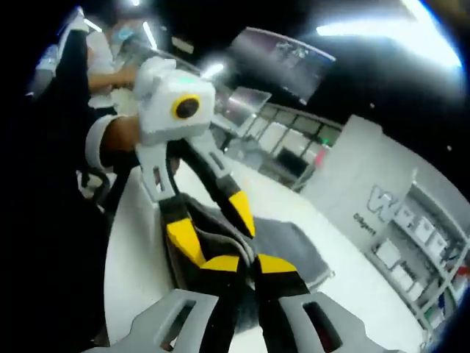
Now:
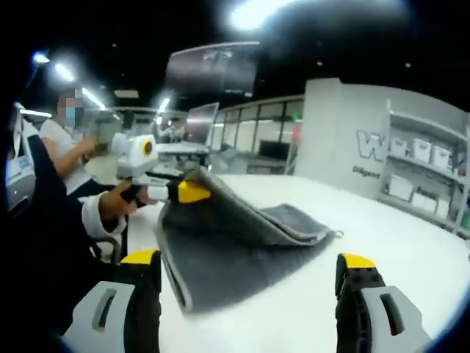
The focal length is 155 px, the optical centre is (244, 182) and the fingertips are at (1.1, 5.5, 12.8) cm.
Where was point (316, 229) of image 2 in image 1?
[322, 266]
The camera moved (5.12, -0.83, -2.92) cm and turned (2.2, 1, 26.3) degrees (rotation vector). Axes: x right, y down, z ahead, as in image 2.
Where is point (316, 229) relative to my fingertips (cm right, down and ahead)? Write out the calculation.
In image 1: (322, 266)
Lens distortion: too large to triangulate
Depth ~ 29.2 cm
Right of the camera ~ 15.2 cm
Down from the camera ~ 9.8 cm
From the fingertips = (right, down, depth) - fingertips = (15.2, 9.8, 29.2) - (1.1, 5.5, 12.8) = (14.1, 4.3, 16.4) cm
Would the fingertips close on that exact spot? no
